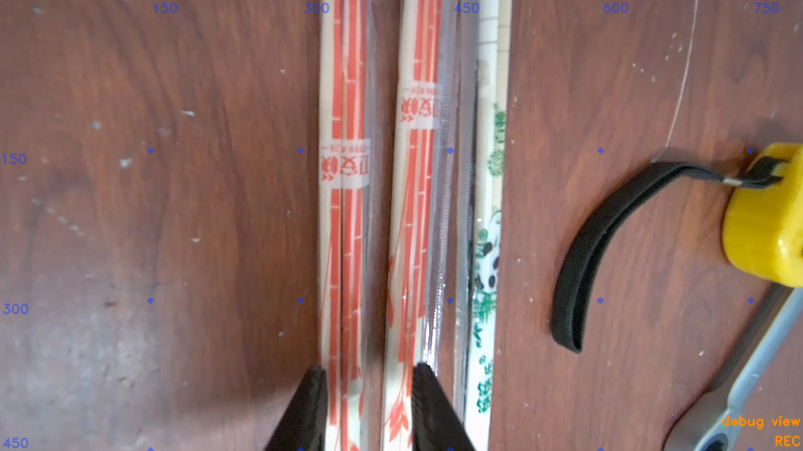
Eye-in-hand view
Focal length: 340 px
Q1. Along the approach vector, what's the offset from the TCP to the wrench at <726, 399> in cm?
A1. 5.2

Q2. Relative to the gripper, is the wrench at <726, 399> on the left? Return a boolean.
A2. false

